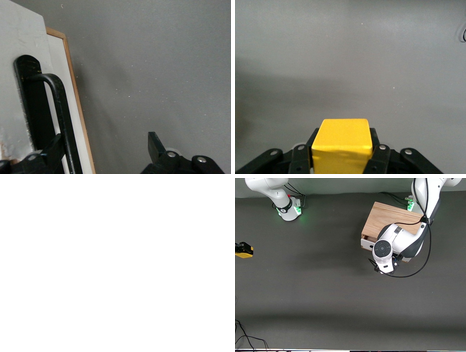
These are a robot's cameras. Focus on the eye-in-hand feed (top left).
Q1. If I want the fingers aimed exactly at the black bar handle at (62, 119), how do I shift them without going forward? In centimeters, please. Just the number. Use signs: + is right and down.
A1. -4.0, -3.7

